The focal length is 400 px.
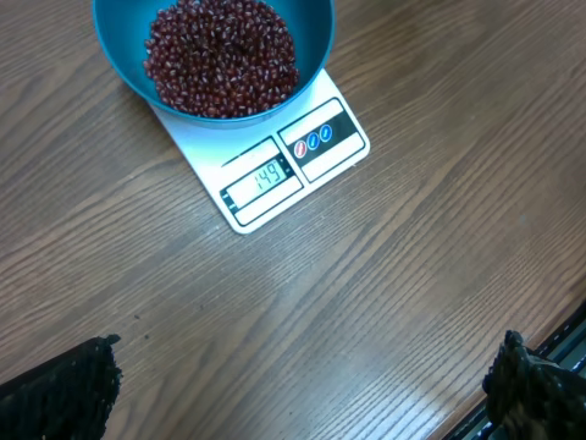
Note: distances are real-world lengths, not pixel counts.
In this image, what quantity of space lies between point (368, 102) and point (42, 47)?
0.307 meters

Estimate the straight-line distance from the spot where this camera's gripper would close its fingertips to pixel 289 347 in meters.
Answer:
0.277

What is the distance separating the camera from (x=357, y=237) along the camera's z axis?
0.380 m

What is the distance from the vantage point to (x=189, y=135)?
35.1 centimetres

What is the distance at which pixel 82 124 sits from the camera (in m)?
0.362

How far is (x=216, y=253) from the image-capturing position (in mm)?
362

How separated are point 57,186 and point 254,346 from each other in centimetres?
22.2

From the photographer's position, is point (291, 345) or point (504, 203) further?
point (504, 203)

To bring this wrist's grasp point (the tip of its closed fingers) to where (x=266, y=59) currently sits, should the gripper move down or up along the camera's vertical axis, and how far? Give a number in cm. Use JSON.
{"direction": "up", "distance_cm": 16.8}

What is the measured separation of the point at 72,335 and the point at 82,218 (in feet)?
0.326

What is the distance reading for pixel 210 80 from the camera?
323 millimetres

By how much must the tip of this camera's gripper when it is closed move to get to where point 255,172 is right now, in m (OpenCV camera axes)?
(-0.036, -0.076, 0.262)

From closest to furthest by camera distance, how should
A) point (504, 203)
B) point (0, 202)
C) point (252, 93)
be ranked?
point (252, 93), point (0, 202), point (504, 203)

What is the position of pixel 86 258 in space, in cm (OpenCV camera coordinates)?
(-17.8, 3.3, 34.8)

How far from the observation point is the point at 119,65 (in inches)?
10.86

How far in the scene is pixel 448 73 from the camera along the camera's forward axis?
0.414 metres

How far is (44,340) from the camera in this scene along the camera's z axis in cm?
33.6

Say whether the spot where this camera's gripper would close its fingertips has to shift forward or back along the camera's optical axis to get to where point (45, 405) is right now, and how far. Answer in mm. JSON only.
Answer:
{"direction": "back", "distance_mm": 21}

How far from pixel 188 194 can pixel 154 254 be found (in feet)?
0.200

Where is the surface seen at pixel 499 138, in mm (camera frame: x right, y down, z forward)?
(221, -87, 412)

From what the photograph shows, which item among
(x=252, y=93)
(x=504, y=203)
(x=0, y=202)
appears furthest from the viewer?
(x=504, y=203)

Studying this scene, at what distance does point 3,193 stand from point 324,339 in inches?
12.06

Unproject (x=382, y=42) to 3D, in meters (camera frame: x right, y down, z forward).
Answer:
(0.094, -0.185, 0.409)

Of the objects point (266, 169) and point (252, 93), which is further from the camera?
point (266, 169)

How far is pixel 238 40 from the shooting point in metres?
0.332

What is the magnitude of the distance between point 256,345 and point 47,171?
23.9cm

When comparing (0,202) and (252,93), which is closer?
(252,93)
